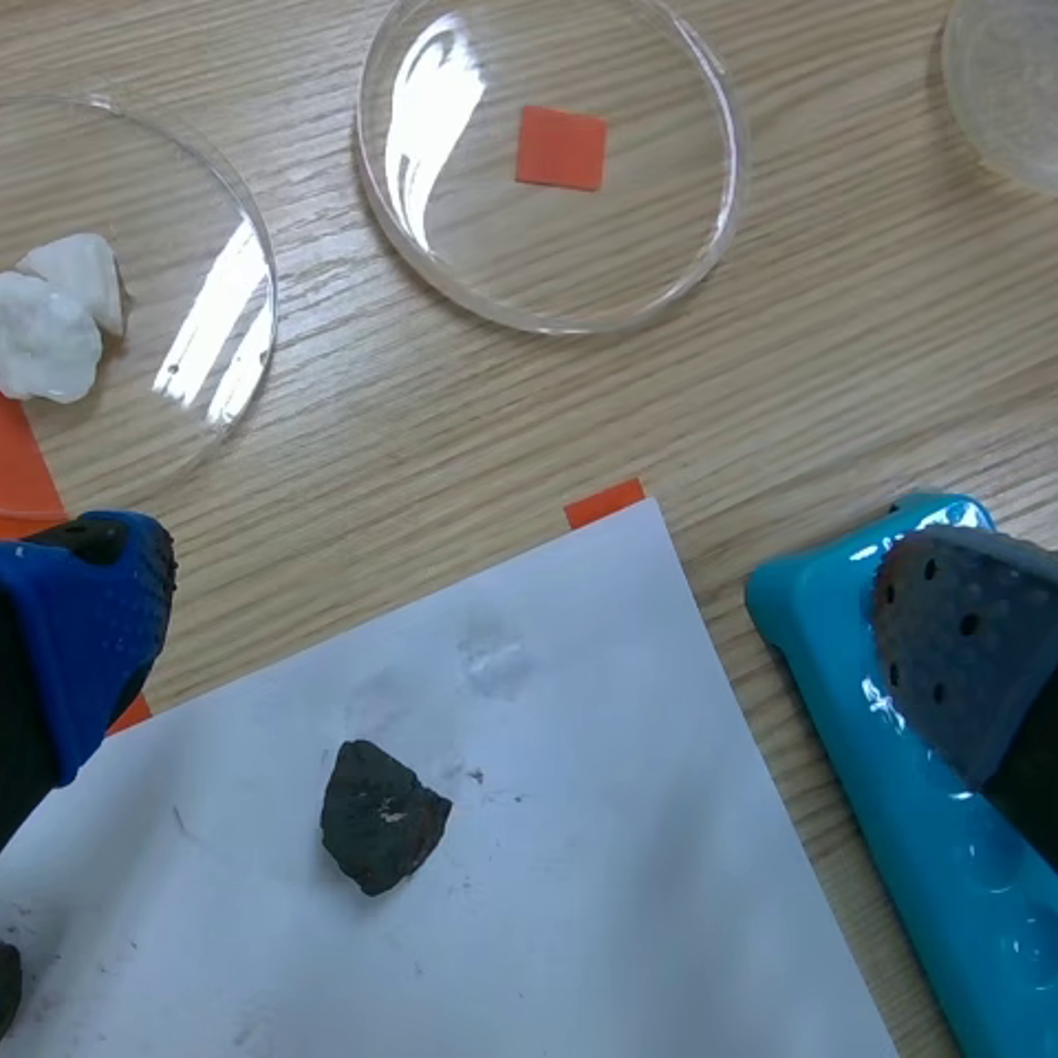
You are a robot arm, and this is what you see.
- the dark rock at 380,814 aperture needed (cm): 2.4
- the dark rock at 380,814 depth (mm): 164
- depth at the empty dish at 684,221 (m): 0.215
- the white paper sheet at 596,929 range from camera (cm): 18.5
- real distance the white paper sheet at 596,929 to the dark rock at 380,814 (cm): 5.9
